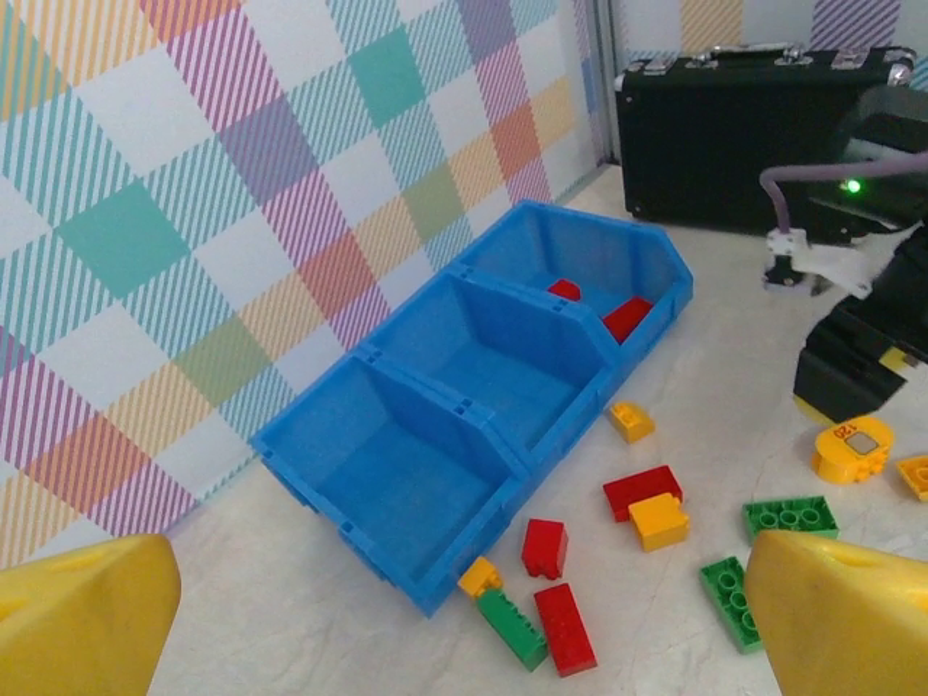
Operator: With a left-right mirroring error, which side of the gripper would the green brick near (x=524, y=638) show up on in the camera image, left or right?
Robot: left
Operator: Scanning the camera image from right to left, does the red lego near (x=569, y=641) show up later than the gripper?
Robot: no
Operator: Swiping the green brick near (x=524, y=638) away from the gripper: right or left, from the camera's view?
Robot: right
